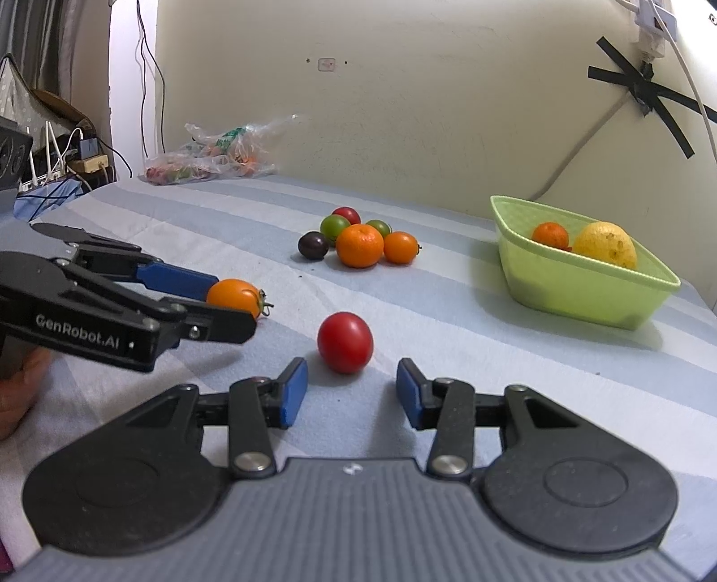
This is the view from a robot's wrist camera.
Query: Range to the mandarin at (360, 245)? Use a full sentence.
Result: The z-distance from the camera to the mandarin at (360, 245) is 26.5 cm.
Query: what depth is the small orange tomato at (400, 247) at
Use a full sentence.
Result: The distance from the camera to the small orange tomato at (400, 247) is 27.9 cm.
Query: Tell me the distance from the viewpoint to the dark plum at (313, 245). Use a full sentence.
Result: The range from the camera to the dark plum at (313, 245) is 28.0 cm.
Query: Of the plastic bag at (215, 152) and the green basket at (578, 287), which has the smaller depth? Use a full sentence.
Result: The plastic bag at (215, 152) and the green basket at (578, 287) differ in depth, and the closer of them is the green basket.
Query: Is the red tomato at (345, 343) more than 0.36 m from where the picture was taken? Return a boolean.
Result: false
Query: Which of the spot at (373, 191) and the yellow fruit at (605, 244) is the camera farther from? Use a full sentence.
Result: For the spot at (373, 191) versus the yellow fruit at (605, 244), the deeper object is the spot at (373, 191).
